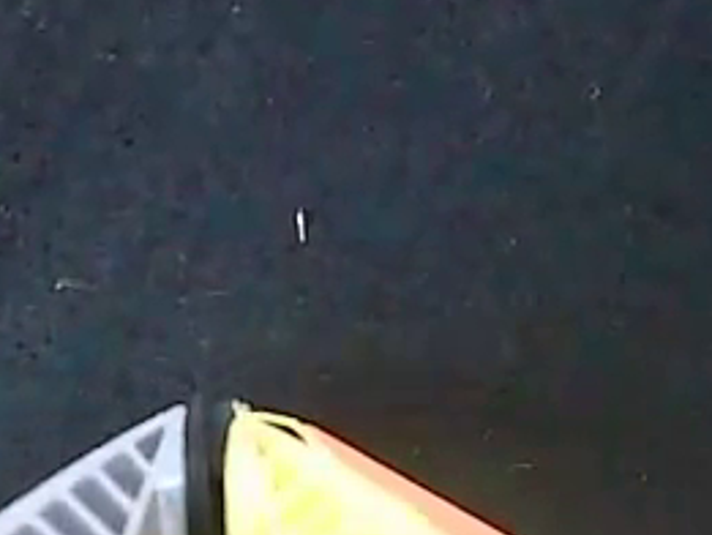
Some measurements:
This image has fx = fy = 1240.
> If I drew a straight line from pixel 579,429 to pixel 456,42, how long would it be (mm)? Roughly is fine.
Approx. 57 mm.
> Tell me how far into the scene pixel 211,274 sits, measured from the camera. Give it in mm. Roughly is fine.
Approx. 166 mm.
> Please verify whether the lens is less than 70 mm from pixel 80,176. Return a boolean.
False
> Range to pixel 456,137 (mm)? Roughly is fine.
Approx. 173 mm.
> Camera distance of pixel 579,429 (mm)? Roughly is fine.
Approx. 177 mm.
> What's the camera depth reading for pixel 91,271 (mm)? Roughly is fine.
Approx. 162 mm.
